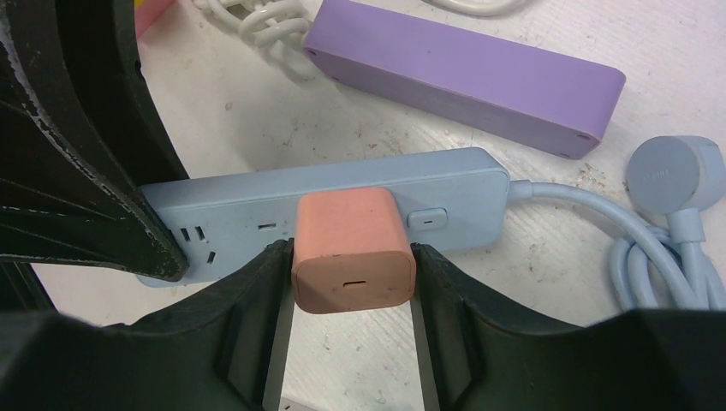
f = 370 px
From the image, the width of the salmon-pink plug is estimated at four centimetres.
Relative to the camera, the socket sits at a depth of fifteen centimetres.
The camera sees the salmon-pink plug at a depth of twelve centimetres.
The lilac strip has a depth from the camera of eighteen centimetres.
